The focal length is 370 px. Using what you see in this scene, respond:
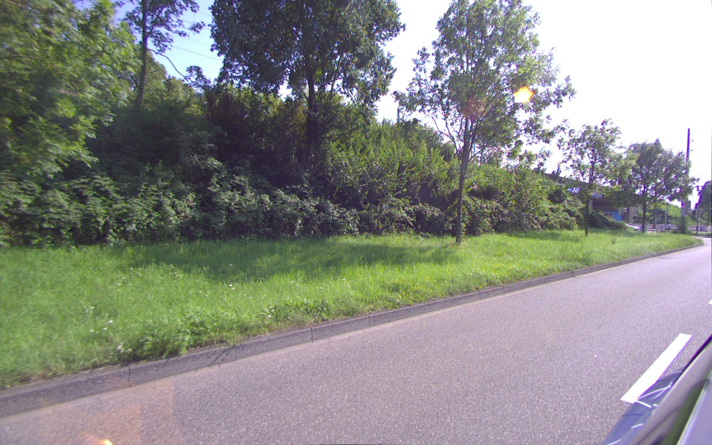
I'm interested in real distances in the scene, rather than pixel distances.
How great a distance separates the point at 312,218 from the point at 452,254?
4.83m

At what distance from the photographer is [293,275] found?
7394 mm

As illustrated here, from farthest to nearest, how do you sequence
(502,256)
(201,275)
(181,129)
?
(502,256) → (181,129) → (201,275)

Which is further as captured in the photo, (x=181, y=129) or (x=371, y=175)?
(x=371, y=175)

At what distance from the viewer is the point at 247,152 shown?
15.9 metres

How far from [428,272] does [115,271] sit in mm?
6240

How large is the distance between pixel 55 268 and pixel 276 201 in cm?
680

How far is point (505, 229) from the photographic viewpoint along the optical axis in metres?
20.2

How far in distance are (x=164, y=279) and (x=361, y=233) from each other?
353 inches

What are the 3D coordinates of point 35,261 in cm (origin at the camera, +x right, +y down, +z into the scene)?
(-596, 79, 695)

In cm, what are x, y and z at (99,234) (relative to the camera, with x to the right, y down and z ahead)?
(-629, 39, 921)

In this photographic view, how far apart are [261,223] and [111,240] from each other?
4.27 meters

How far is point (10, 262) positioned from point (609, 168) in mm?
30412

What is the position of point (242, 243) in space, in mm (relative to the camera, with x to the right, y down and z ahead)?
(-3048, 681, 10349)

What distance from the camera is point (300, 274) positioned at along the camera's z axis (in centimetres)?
728

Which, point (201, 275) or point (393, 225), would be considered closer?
point (201, 275)

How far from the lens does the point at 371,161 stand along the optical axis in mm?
16684

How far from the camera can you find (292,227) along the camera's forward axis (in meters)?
12.7

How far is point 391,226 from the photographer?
604 inches

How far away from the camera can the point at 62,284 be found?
5.61 m

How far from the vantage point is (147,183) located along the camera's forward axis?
10409 mm

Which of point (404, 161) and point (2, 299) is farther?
point (404, 161)

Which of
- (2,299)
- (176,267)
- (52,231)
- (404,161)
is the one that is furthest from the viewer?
(404,161)
